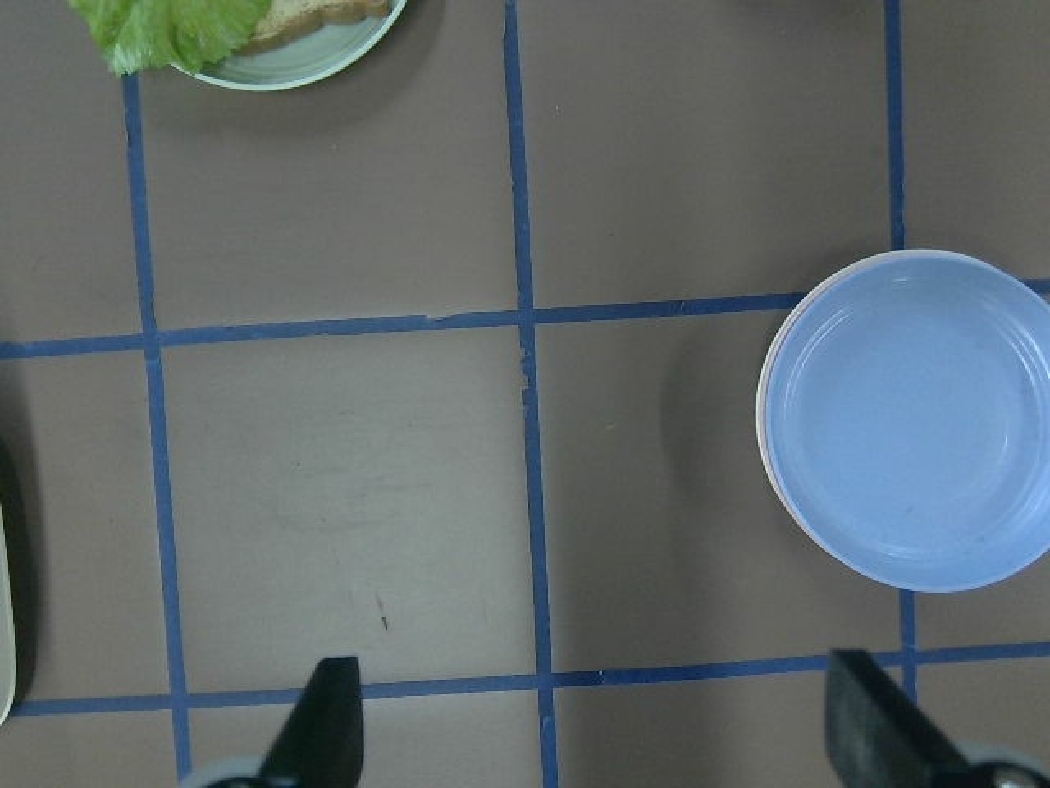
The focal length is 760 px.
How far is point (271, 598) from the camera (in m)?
0.500
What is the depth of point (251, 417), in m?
0.494
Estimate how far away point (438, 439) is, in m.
0.496
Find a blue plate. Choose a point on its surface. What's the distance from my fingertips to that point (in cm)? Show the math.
Where the fingertips would meet: pixel (588, 670), depth ≈ 16.0 cm
Blue plate: pixel (903, 414), depth ≈ 49.3 cm
Forward = object depth - fingertip depth = 49.3 - 16.0 = 33.3 cm
Right of the fingertips ≈ 22.9 cm
Down from the fingertips ≈ -4.6 cm
Straight-line distance = √(forward² + right² + down²) = √(33.3² + 22.9² + (-4.6)²) = 40.7 cm
